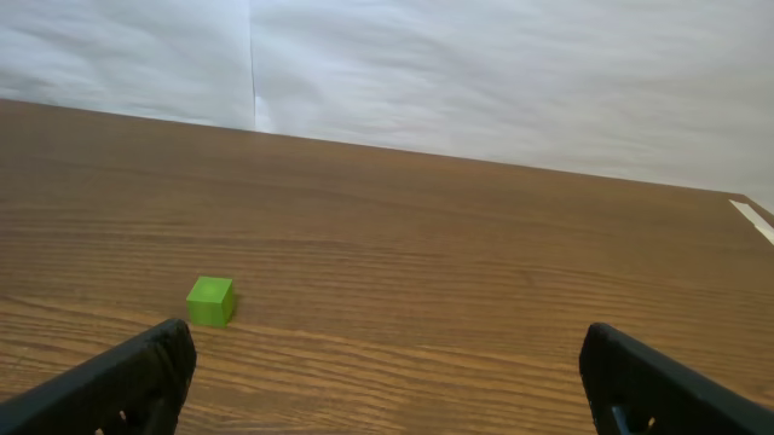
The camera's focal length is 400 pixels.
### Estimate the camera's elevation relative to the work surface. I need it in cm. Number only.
25

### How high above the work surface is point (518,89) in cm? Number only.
12

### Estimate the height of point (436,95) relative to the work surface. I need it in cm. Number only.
9

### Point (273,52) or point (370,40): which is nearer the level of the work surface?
point (273,52)

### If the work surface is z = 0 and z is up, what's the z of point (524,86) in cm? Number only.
12

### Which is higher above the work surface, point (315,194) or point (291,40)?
point (291,40)

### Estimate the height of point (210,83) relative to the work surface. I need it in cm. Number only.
7

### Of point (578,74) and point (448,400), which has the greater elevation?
point (578,74)

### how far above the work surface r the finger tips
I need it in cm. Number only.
17

